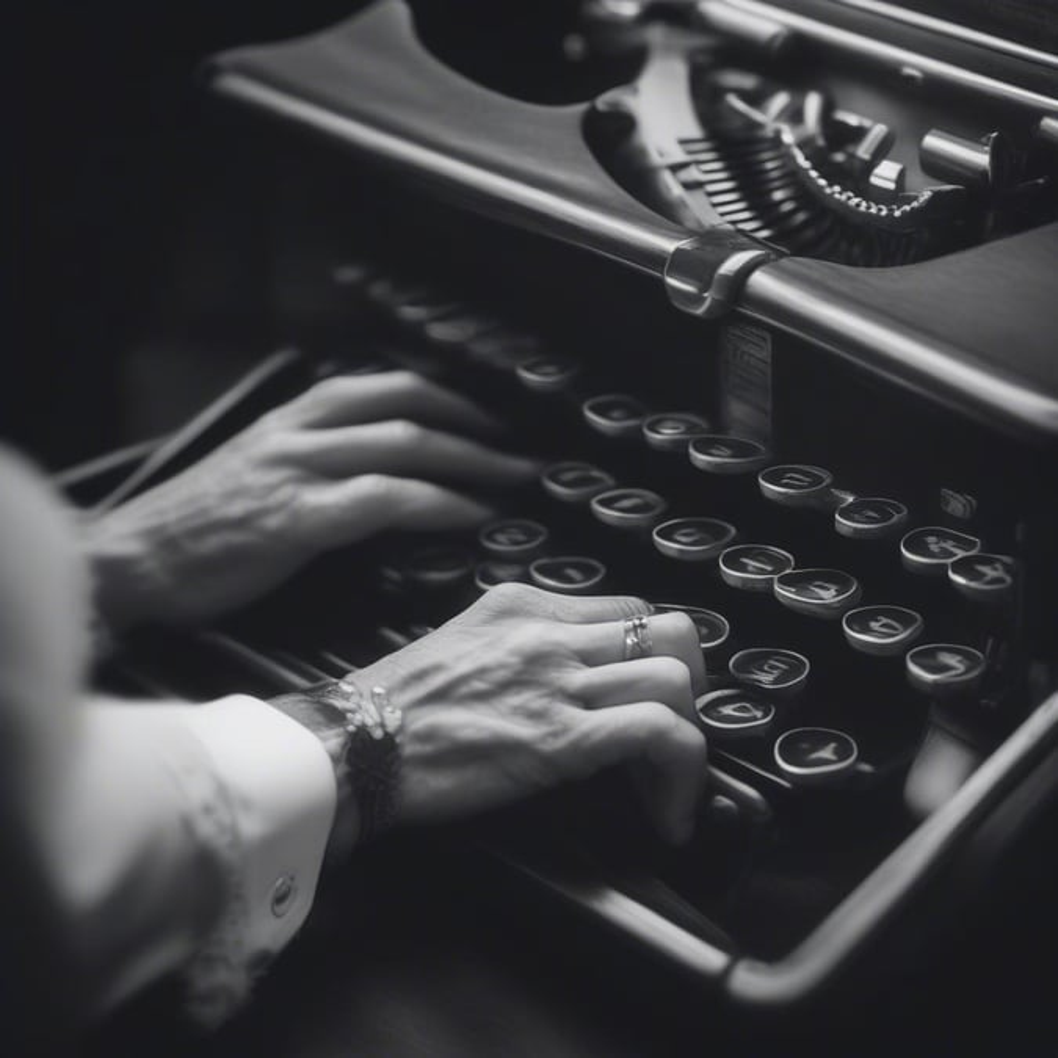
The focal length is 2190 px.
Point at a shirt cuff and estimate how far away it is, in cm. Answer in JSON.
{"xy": [257, 839], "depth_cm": 64.0}
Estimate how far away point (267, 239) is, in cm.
95.3
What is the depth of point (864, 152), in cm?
77.5
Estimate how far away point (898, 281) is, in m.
0.695
